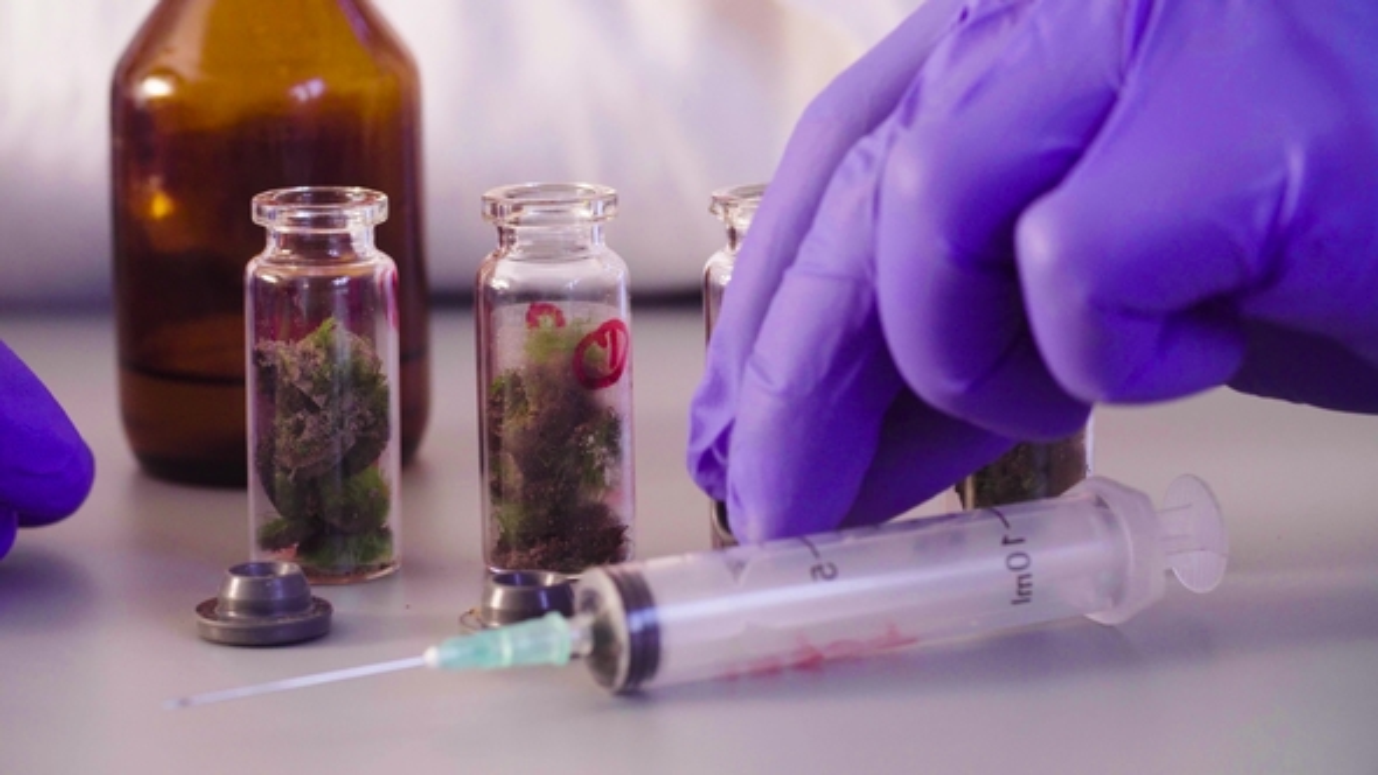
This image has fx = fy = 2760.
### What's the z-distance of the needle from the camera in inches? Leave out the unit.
14.1

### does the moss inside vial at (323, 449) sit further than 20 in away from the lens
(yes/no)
no

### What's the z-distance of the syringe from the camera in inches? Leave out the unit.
14.4

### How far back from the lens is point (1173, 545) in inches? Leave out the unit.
15.6

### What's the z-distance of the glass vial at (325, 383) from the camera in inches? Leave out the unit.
16.1

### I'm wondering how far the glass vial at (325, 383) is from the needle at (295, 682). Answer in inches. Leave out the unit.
2.5

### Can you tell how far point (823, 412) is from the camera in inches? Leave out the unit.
14.7

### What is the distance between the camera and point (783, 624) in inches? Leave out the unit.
14.3

